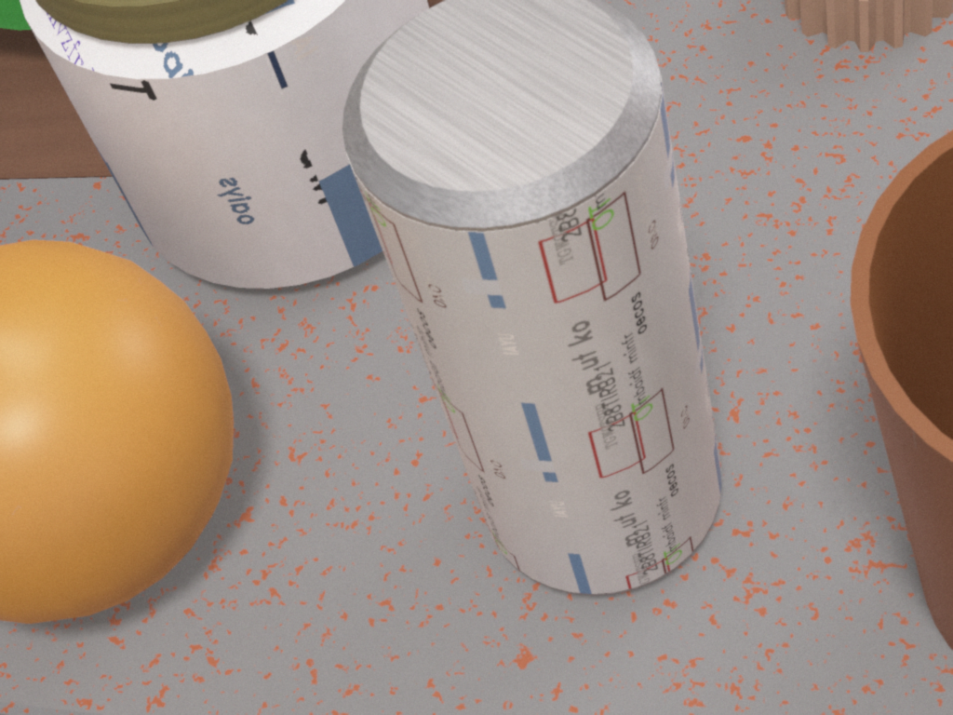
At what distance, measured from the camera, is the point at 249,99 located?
38.5cm

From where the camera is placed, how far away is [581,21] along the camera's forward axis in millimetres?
291

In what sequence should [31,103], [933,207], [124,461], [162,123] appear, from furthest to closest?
[31,103] > [162,123] > [124,461] > [933,207]

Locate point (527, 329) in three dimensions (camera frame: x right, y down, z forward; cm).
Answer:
(0.9, -0.5, 29.7)

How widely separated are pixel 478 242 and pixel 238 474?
156 millimetres

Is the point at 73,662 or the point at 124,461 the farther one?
the point at 73,662

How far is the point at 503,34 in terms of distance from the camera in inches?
11.52

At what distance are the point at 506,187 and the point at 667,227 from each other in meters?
0.04

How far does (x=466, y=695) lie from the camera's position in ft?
1.23

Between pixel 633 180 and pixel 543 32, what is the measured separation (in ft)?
0.10

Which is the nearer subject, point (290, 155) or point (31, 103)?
point (290, 155)

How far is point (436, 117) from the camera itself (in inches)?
11.22

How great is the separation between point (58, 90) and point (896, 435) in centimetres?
29.8

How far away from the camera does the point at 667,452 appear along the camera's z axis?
1.124 ft

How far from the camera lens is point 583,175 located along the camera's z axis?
10.81 inches

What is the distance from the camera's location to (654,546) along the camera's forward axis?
365mm

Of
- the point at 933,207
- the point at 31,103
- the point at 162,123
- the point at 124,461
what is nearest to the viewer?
the point at 933,207

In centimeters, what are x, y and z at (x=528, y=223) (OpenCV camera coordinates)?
(0.8, -2.1, 27.5)

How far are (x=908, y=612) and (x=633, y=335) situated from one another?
10.1 cm

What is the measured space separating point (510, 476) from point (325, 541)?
0.07 m

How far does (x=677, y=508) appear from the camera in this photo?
360 millimetres

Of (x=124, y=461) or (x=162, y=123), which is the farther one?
(x=162, y=123)

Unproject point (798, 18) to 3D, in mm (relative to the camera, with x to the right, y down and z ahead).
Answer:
(84, -89, 465)
